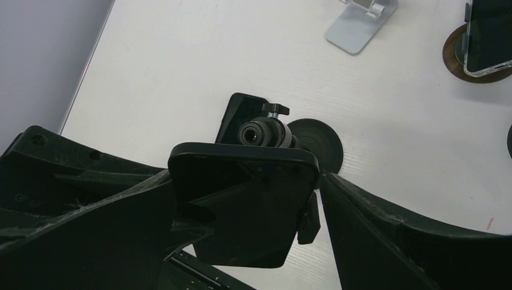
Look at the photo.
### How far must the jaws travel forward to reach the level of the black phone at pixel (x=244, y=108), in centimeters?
25.6 centimeters

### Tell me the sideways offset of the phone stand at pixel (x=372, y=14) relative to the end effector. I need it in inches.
right 6.7 inches

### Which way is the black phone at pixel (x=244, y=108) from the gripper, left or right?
left

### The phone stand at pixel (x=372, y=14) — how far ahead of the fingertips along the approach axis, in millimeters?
293 millimeters

